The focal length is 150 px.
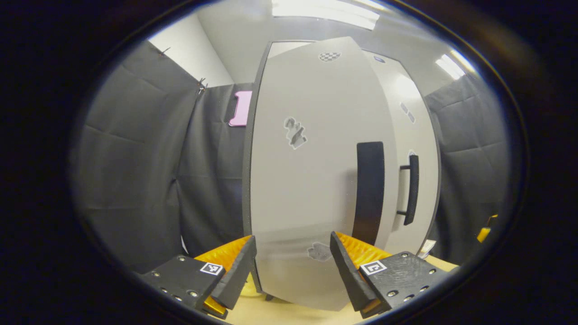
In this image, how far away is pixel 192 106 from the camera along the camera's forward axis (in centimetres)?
99.6

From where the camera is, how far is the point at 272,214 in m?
0.275

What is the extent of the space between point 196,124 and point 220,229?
0.975 metres

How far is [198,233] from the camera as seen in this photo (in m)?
0.834

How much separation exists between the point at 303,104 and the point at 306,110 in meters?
0.018

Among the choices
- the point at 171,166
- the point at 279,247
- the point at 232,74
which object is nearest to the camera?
the point at 279,247

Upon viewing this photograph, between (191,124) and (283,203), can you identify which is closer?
(283,203)

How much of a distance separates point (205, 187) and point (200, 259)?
38.99 inches

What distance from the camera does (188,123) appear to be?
975 mm

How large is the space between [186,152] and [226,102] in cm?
58.9

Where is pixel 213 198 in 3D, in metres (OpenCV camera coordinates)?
(-0.537, 0.274, 0.904)

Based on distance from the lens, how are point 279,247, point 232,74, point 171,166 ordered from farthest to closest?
point 232,74 → point 171,166 → point 279,247

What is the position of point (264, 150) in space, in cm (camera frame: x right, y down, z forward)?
(-5.2, -3.4, 30.4)

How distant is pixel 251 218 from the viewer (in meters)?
0.309

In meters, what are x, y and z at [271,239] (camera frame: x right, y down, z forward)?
(-0.037, 0.179, 0.270)

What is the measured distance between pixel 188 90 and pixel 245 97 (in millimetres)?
583

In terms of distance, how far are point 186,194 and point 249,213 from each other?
2.838 feet

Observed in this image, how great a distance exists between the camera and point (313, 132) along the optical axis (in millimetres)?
240

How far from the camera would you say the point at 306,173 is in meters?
0.241

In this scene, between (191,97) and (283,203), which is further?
(191,97)

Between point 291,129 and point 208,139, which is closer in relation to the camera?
point 291,129

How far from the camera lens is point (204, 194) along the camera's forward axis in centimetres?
89.5

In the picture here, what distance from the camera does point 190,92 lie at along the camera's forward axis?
0.949 meters
